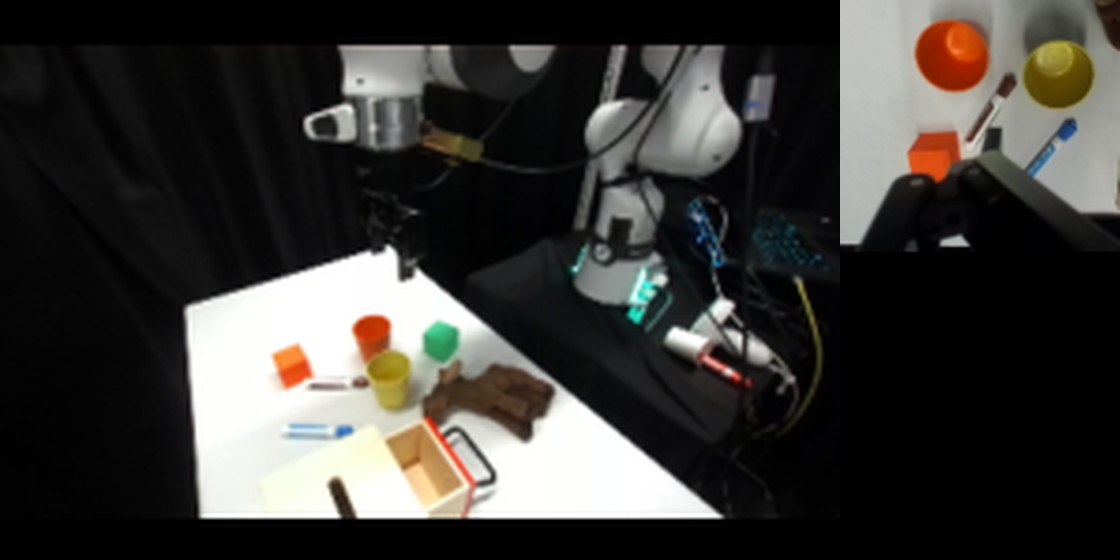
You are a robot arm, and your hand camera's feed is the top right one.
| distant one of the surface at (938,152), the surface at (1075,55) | the surface at (938,152) |
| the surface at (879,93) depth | 458 mm |
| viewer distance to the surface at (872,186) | 539 mm |
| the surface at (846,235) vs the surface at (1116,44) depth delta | 268 mm |
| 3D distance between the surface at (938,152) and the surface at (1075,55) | 219 mm |
